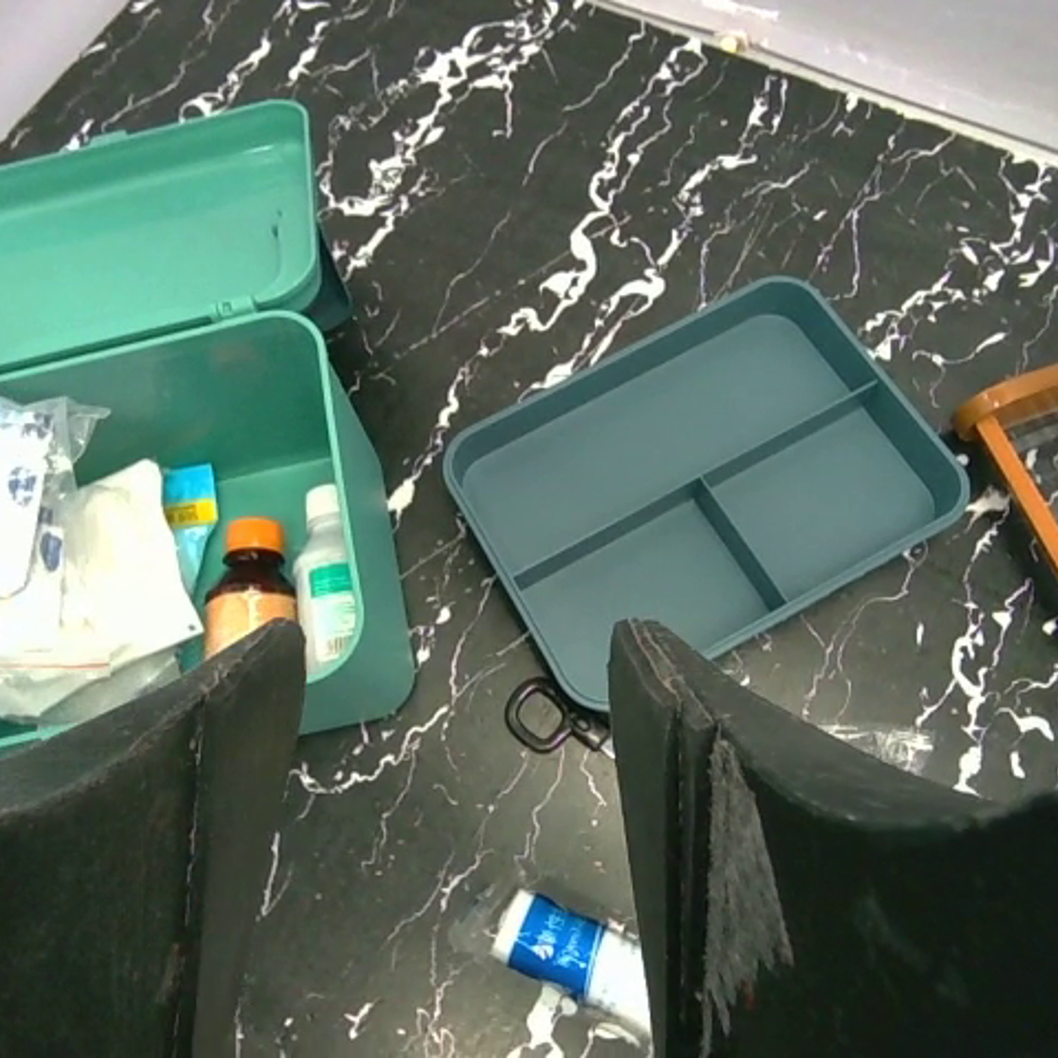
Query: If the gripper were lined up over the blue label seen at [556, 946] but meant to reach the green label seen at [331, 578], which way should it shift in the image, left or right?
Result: left
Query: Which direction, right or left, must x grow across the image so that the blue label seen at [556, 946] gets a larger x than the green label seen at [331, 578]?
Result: right
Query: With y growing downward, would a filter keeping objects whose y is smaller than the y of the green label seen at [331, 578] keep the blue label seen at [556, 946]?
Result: no
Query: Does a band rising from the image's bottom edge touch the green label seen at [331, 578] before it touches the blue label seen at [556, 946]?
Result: no
